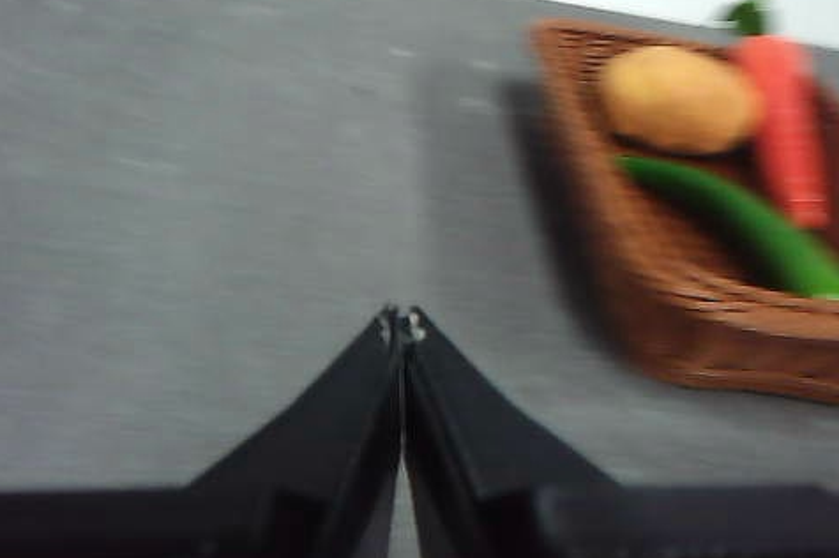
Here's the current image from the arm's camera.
closest between the brown wicker basket at (x=654, y=260) and the yellow-orange fruit at (x=680, y=98)	the brown wicker basket
object width the yellow-orange fruit at (x=680, y=98)	0.063 m
Euclidean the yellow-orange fruit at (x=680, y=98)–the pepper at (x=742, y=226)	0.102 m
